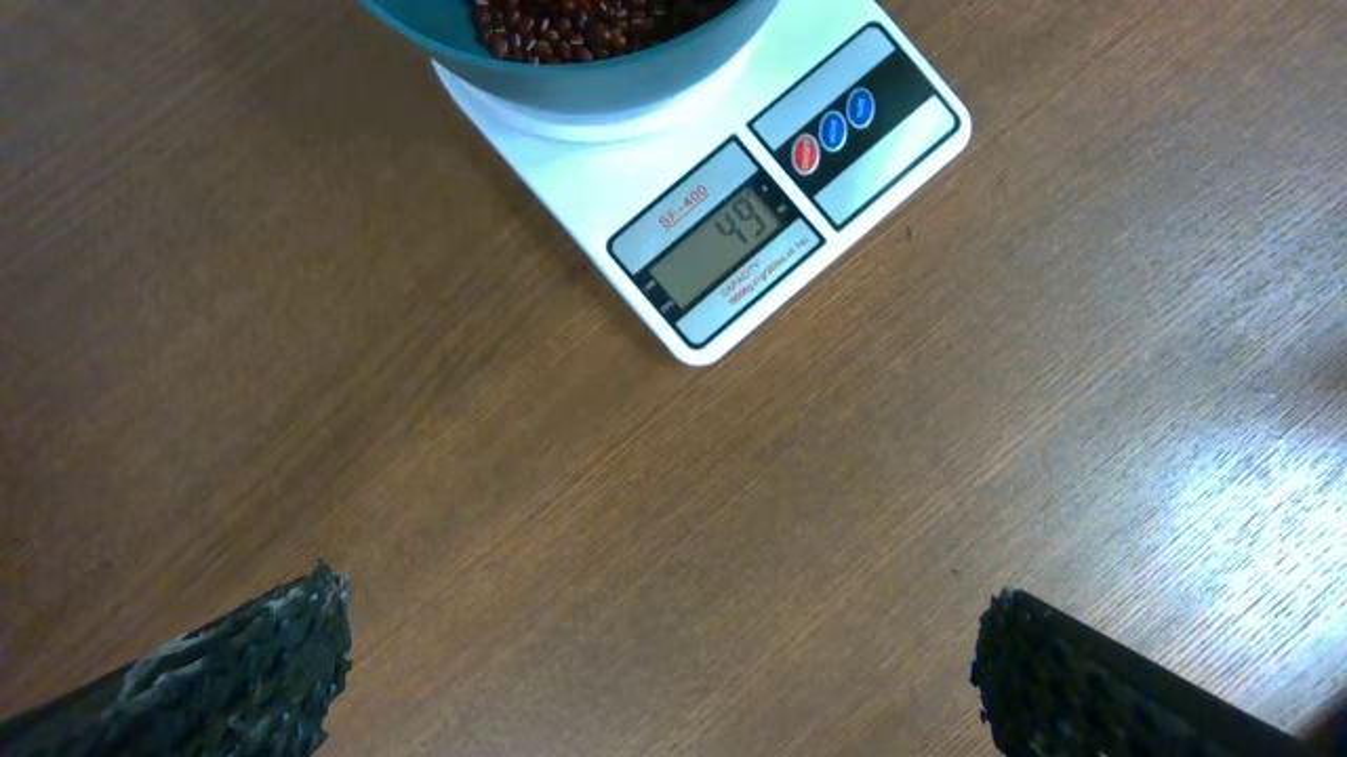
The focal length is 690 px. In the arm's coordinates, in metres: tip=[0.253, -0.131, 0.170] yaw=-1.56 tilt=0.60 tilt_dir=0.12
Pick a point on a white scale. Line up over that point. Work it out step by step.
White scale: pixel (712, 190)
Going straight down, the gripper lands at: (705, 525)
Offset right in the image ≈ 0.003 m
Offset up in the image ≈ 0.130 m
Image right, in the arm's axes = (cos(yaw), sin(yaw)) = (cos(-1.56), sin(-1.56)) = (0.011, -1.000)
Image up, in the arm's axes = (-sin(yaw), cos(yaw)) = (1.000, 0.011)
Move = offset right * image right + offset up * image up = 0.003 * (0.011, -1.000) + 0.130 * (1.000, 0.011) = (0.130, -0.002) m
New position = tip + move = (0.253, -0.131) + (0.130, -0.002) = (0.383, -0.133) m
Distance to move = sqrt(0.130^2 + (-0.002)^2) = 0.130 m
Lined up already (within 0.02 m)? 0.130 >= 0.02, so no
